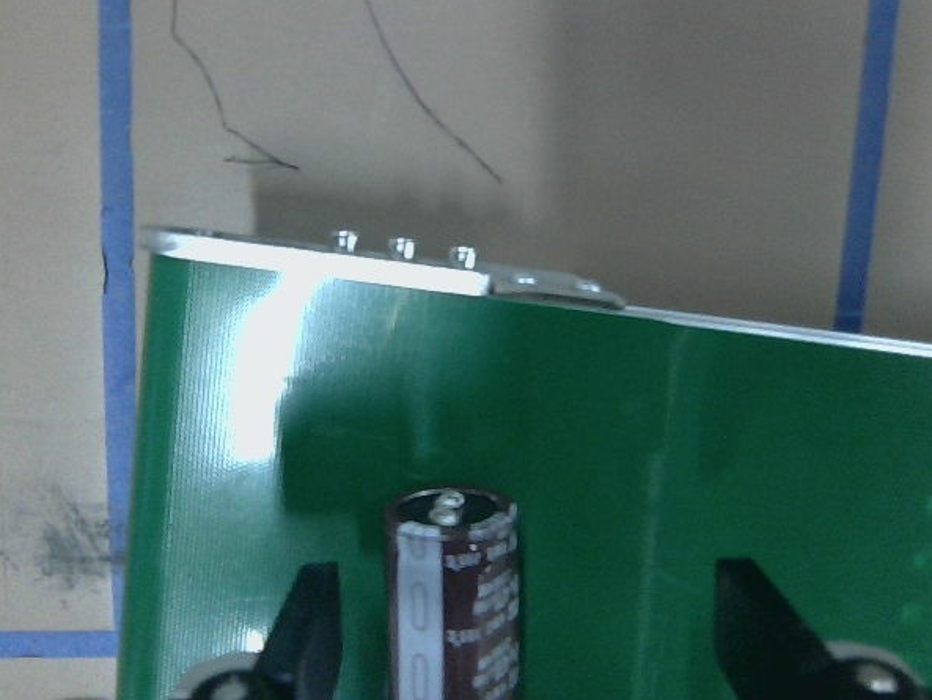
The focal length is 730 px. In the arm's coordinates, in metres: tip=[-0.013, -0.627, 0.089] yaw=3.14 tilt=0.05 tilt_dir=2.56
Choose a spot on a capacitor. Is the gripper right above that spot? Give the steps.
Capacitor: pixel (456, 590)
Spot straight below the gripper: (520, 579)
Offset right in the picture ≈ -0.014 m
Offset up in the picture ≈ 0.000 m
Picture right, in the arm's axes = (cos(yaw), sin(yaw)) = (cos(3.14), sin(3.14)) = (-1.000, 0.002)
Picture up, in the arm's axes = (-sin(yaw), cos(yaw)) = (-0.002, -1.000)
Move = offset right * picture right + offset up * picture up = -0.014 * (-1.000, 0.002) + 0.000 * (-0.002, -1.000) = (0.014, 0.000) m
Target = tip + move = (-0.013, -0.627) + (0.014, 0.000) = (0.001, -0.627) m
Length of the move = sqrt(0.014^2 + 0.000^2) = 0.014 m
Lined up (within 0.02 m)? 0.014 < 0.02, so yes
